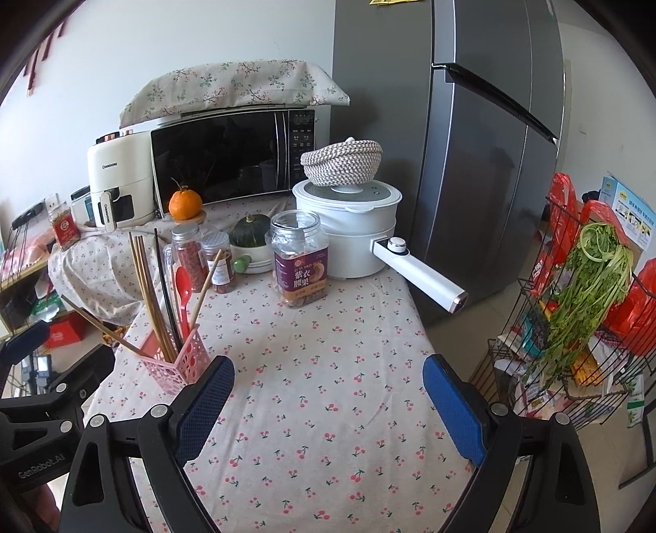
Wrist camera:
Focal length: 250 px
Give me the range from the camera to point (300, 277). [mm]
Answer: Roughly 445 millimeters.
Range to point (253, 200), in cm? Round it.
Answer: Depth: 69 centimeters.
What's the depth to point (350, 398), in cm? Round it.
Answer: Roughly 33 centimeters.
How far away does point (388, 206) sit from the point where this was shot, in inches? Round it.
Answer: Around 18 inches.
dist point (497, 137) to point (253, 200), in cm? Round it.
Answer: Somewhere around 72 centimeters.
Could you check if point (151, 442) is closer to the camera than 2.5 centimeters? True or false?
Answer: False
